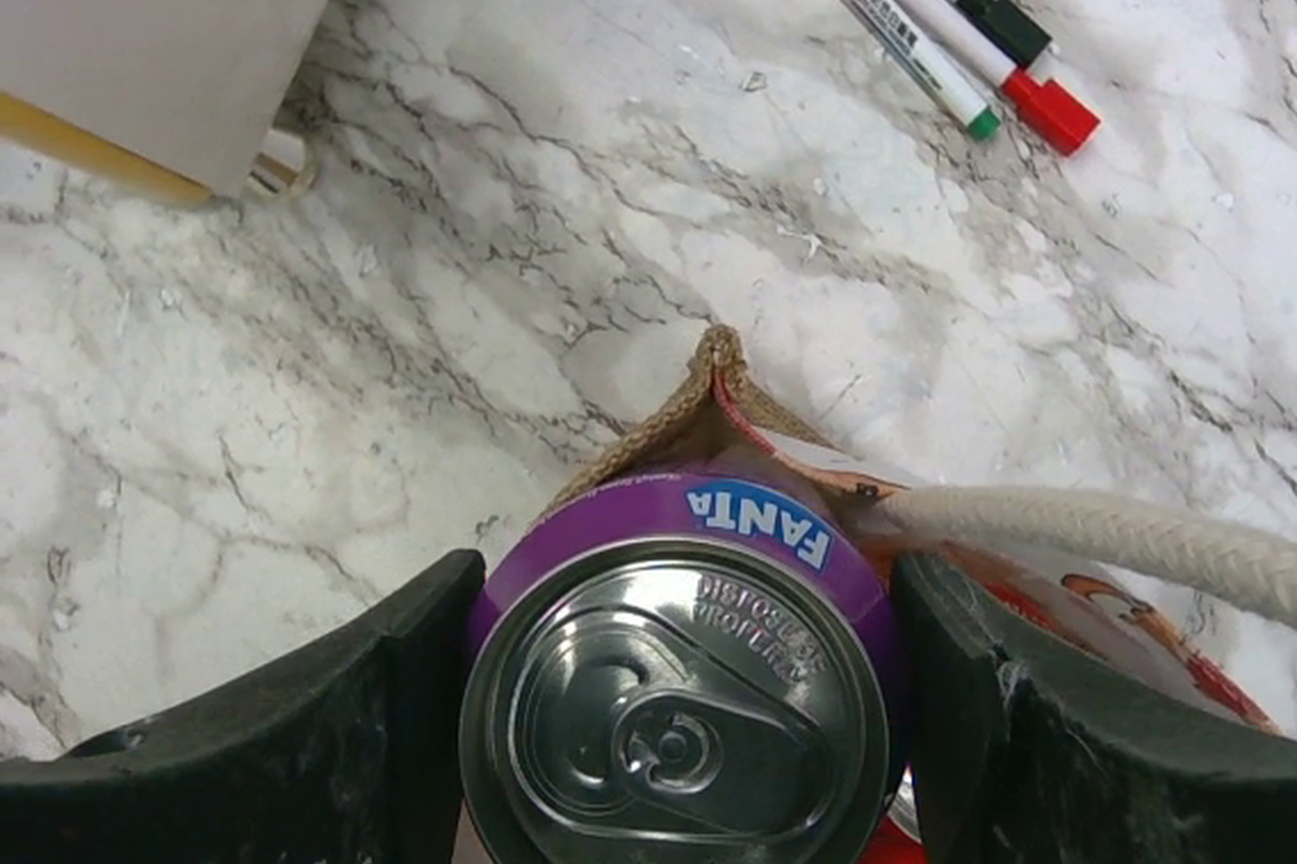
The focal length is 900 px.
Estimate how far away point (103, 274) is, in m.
0.301
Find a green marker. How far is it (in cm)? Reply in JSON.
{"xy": [915, 51], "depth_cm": 29.6}
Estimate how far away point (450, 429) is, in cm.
30.9
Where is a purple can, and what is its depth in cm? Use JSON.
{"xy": [687, 689], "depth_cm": 11.0}
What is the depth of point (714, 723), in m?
0.110
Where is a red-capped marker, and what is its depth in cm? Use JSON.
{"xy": [1051, 110], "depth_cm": 29.6}
